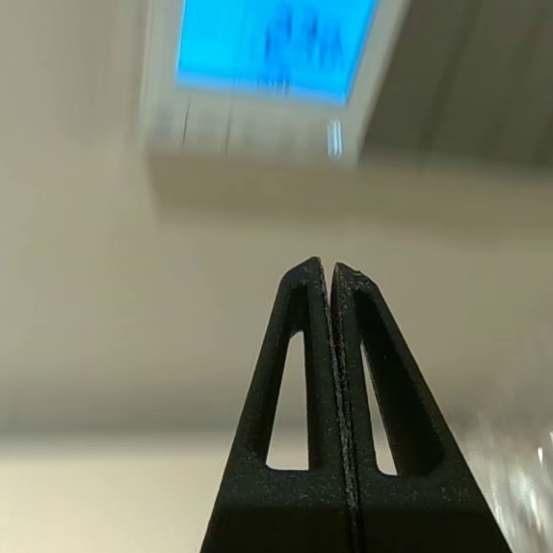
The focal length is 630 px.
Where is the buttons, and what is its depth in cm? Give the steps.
Location: (236, 129)
Edge pixels: (147, 122), (345, 137)
Apparent span = √((345 − 147)² + (137 − 122)²) = 199 px
Physical span ≈ 8.2 cm
Distance = focal length × physical span / apparent span = 630 × 8.2 / 199 = 26.0 cm
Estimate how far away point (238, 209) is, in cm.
29.9
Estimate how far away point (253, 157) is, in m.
0.28
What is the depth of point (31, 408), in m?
0.36
